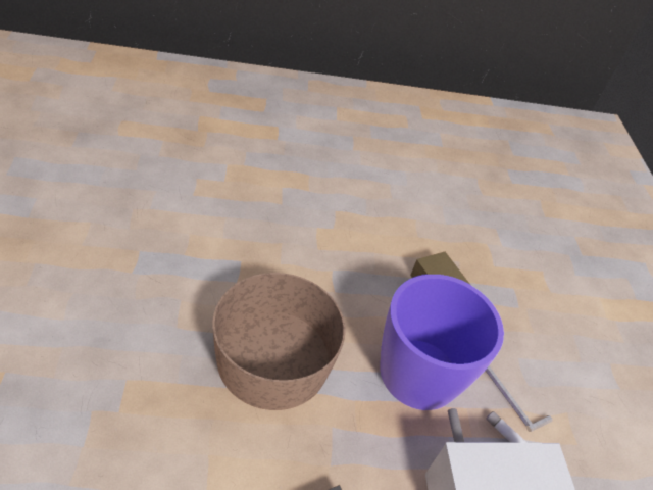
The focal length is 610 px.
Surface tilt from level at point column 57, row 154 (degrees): 0
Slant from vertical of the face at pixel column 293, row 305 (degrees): 6
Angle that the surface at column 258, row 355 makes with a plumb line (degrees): 90
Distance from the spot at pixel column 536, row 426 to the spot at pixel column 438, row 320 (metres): 0.110
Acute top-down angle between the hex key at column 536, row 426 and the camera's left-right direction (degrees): 63
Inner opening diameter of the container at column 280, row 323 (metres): 0.094
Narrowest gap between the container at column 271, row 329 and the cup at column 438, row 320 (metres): 0.029
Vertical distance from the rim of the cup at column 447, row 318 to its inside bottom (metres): 0.071
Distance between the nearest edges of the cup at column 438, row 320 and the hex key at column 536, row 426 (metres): 0.023
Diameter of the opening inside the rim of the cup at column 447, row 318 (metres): 0.076
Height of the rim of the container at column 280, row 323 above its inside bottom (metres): 0.044
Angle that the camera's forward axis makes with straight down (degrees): 44
